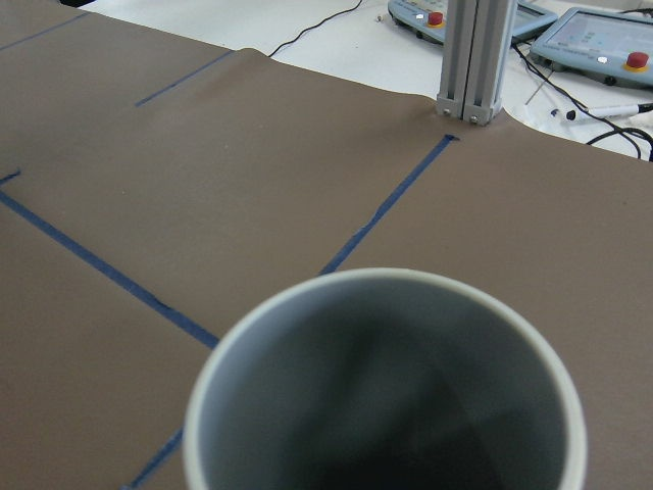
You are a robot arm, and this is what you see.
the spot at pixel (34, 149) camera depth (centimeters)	59
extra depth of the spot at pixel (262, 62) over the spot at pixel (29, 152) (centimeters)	12
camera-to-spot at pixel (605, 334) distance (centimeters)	34
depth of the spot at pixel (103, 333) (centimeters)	38
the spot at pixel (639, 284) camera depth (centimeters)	37
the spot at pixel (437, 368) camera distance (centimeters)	15
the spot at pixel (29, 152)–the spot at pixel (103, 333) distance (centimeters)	34
